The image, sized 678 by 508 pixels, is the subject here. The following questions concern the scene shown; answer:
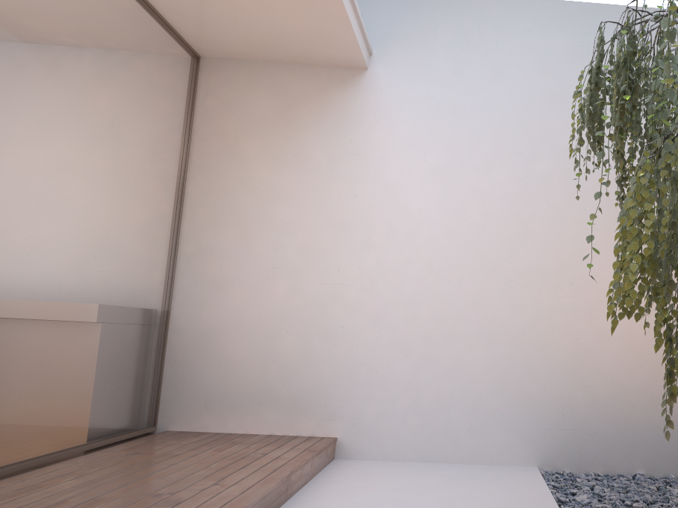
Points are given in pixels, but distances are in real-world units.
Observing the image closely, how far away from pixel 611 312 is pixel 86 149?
295 cm

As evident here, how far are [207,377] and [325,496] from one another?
57.3 inches

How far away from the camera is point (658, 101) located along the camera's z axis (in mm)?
1873

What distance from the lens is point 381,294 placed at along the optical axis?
4209mm

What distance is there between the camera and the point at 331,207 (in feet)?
14.3

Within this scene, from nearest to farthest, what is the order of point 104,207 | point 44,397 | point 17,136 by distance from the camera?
point 17,136
point 44,397
point 104,207

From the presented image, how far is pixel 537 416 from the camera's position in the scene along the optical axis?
3888 millimetres

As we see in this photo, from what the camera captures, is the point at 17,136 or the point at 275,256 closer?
the point at 17,136

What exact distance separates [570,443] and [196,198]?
2.96 meters

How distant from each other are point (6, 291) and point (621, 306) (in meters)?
2.60

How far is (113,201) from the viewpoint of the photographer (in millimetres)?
3794

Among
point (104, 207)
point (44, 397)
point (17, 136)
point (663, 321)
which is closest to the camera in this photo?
point (663, 321)

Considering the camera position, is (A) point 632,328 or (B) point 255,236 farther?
(B) point 255,236

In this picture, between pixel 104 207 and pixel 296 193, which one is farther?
pixel 296 193

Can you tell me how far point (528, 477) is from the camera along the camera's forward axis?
11.7ft

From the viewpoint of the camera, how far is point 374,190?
431cm

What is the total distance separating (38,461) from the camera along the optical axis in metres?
3.31

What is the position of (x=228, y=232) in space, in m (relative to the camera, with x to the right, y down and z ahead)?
(-0.69, -0.14, 4.47)

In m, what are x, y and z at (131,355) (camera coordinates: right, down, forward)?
(-1.14, 0.60, 4.06)

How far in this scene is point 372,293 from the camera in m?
4.22

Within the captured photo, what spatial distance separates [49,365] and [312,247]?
159cm

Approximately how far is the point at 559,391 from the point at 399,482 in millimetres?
1218

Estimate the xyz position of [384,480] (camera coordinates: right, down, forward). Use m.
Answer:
(0.27, 1.27, 3.52)
